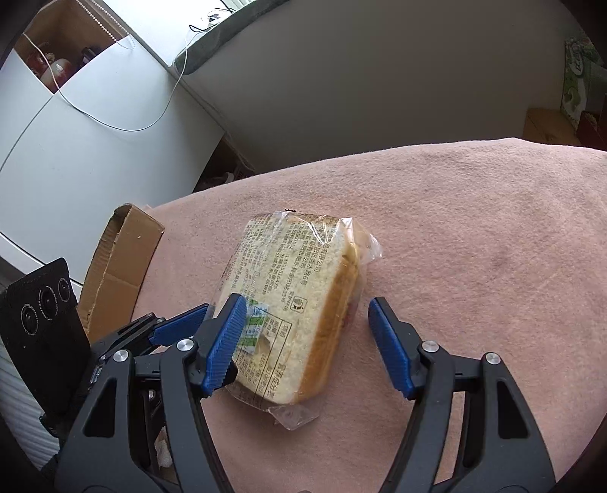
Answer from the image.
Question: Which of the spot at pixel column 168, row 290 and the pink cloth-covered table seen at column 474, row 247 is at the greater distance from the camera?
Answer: the spot at pixel column 168, row 290

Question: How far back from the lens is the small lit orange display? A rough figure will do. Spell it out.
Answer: small lit orange display not found

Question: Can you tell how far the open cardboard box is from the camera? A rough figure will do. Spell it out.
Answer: twenty-four centimetres

